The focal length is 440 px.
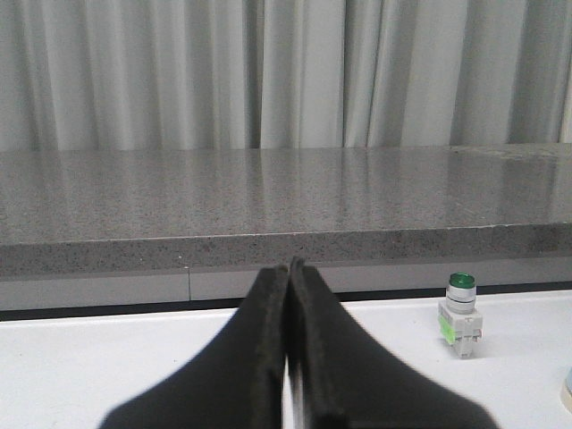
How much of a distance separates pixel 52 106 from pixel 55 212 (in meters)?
0.600

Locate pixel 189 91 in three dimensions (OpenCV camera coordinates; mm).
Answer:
(-241, -256, 1094)

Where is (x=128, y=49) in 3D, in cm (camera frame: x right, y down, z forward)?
(-38.1, -34.9, 106.2)

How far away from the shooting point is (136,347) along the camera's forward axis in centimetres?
46.8

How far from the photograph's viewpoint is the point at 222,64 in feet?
3.643

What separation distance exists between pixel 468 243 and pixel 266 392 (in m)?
0.531

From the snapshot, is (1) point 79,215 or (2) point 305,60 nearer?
(1) point 79,215

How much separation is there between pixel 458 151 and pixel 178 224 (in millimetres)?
770

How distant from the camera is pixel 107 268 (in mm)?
513

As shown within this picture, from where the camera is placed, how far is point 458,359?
0.444 meters

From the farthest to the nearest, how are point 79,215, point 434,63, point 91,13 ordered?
1. point 434,63
2. point 91,13
3. point 79,215

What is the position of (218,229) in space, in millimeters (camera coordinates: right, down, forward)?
(-84, 43, 537)

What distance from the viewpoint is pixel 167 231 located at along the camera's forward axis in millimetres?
532

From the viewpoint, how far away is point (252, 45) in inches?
43.57

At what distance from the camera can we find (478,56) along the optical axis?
1.190 metres

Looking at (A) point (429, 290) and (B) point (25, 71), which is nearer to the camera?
(A) point (429, 290)

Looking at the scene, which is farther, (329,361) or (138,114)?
(138,114)

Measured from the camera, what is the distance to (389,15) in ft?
3.563

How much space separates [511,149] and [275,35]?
2.091 ft

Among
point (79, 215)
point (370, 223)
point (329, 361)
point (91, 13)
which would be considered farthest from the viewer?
point (91, 13)

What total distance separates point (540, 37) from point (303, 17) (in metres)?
0.647

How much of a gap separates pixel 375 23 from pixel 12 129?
3.077ft

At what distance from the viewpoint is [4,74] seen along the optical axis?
1054 mm
